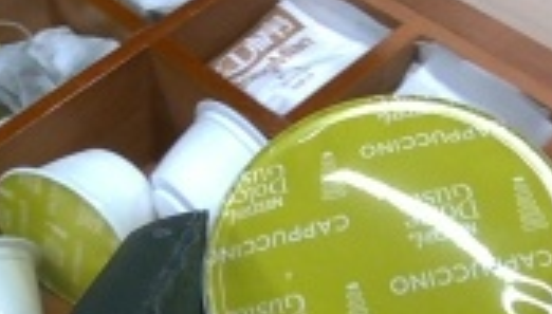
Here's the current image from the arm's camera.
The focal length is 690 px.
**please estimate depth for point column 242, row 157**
about 20.3 cm

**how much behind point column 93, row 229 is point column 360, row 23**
about 3.8 cm

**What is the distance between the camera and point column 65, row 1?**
about 26.4 cm

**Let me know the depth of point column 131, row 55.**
about 23.4 cm

